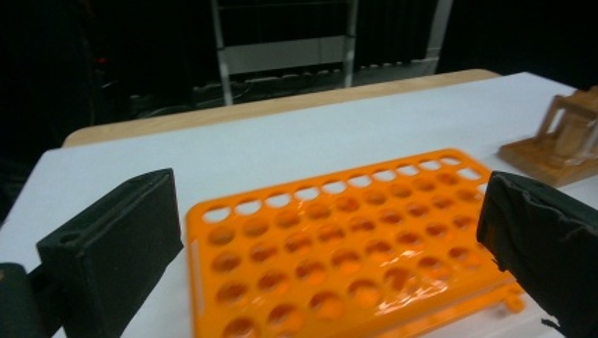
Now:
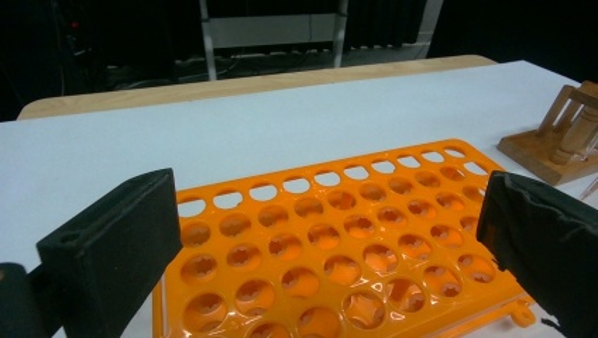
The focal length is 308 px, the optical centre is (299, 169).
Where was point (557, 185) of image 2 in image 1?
[556, 187]
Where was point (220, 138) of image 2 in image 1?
[239, 157]
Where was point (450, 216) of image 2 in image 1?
[443, 215]
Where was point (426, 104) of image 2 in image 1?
[429, 118]
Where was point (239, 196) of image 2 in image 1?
[258, 204]
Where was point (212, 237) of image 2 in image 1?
[235, 238]
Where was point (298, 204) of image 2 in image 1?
[308, 210]
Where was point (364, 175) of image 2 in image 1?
[367, 183]
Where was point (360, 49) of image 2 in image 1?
[370, 68]
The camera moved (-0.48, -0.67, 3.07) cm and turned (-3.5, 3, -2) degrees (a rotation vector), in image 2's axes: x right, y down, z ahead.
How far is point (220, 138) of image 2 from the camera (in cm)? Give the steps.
Match in image 1: (239, 157)
Lens distortion: small
Corrected for the turn = (239, 157) rotated by (3.5, -3, 2) degrees = (223, 135)
Disparity in x = 223 - 220 = 3 px, too small to triangulate
Depth: about 32.5 cm
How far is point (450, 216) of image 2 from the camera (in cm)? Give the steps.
Match in image 1: (443, 215)
Lens distortion: small
Corrected for the turn = (443, 215) rotated by (3.5, -3, 2) degrees = (422, 200)
Disparity in x = 422 - 450 = -28 px
Pixels from centre = 422 - 299 = 123 px
Depth = (focal length * move right - pixels from centre * move ahead) / disparity = (308 * (-0.48) - 123 * 3.07) / (-28) = (-147.84 - 377.61) / (-28) = -525.45 / (-28) = 18.8 cm
